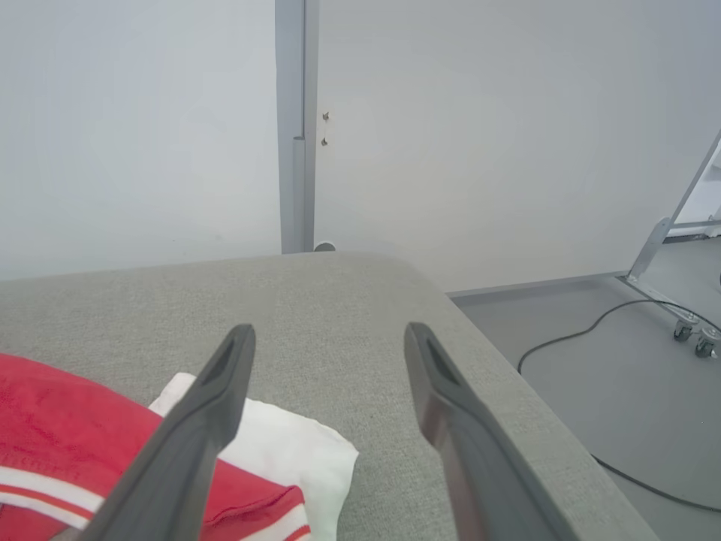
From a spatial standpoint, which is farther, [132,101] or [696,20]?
[696,20]

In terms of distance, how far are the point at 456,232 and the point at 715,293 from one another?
0.963m

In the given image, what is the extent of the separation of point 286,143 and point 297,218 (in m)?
0.124

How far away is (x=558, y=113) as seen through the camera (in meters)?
0.658

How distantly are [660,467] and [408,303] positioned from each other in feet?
2.158

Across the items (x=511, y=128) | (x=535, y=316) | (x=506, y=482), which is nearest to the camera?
(x=506, y=482)

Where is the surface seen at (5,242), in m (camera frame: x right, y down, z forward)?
(-0.437, -0.035, 0.399)

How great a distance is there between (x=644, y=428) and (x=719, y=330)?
1.368 ft

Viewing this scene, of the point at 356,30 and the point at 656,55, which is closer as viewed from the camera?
the point at 356,30

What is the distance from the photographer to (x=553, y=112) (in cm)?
65.5

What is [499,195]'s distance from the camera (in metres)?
0.720

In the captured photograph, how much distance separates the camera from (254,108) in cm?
42.8

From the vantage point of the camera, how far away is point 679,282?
3.848 feet

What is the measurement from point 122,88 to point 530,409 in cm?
49.5

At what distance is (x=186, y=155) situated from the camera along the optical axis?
1.407 feet

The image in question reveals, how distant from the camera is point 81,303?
0.310 meters

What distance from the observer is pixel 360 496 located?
20.8cm

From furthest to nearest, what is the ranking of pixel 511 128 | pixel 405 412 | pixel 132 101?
pixel 511 128, pixel 132 101, pixel 405 412

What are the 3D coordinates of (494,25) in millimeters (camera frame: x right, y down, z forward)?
(191, -351, 534)

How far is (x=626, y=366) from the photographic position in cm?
87.1

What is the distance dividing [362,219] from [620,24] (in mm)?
514

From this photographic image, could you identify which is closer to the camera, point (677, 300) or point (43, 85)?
point (43, 85)

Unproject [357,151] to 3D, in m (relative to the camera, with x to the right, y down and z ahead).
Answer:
(-0.005, -0.183, 0.566)
